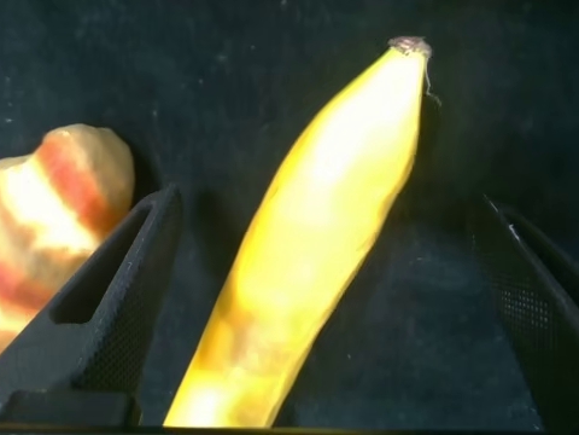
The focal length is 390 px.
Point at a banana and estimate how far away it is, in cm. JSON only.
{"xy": [310, 253], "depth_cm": 10.1}
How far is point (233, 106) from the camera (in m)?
0.123
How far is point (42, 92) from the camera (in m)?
0.123
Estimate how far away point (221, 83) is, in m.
0.121
